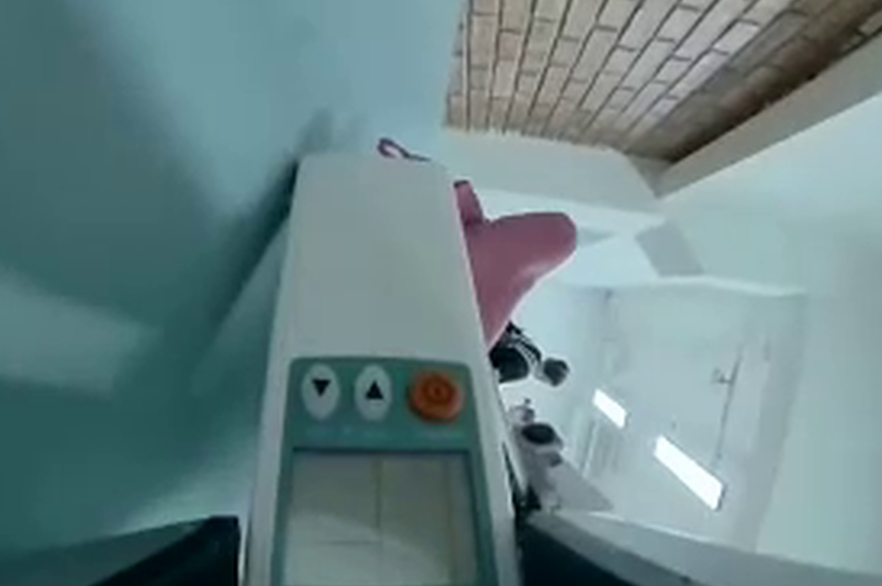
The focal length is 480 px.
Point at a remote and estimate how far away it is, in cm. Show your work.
Location: (375, 436)
Edges: (262, 423), (503, 423)
Span in the image = 503 − 262 = 241 px
True span ≈ 5.0 cm
Distance from the camera = focal length × true span / span in the image = 480 × 5.0 / 241 = 10.0 cm
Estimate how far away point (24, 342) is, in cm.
7.2
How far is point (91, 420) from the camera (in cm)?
9.3
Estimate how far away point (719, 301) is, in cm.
328.4
